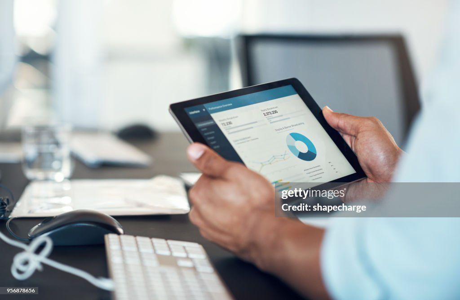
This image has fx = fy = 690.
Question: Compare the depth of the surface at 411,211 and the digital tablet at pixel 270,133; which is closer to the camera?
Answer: the surface at 411,211

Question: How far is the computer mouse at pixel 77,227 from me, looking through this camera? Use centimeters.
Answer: 80.9 centimetres

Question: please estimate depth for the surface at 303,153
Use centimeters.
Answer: 89.7 centimetres

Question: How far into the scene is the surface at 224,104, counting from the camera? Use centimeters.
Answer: 88.0 centimetres

